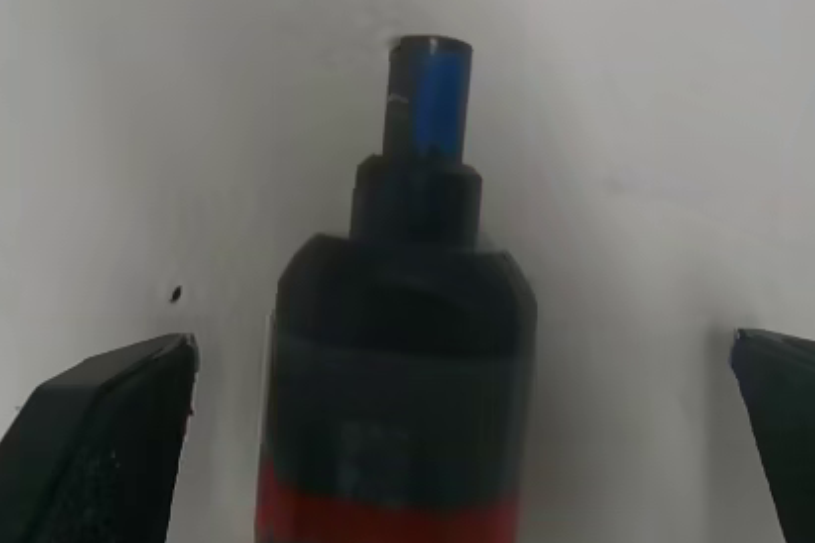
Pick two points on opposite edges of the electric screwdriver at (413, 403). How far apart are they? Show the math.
Actual size: about 3.1 cm
Edges: (267, 390), (525, 413)
Size in the image = sqrt((525 - 267)^2 + (413 - 390)^2) = 259 px
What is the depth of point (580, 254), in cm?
11.0
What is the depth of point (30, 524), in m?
0.06
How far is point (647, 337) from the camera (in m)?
0.11
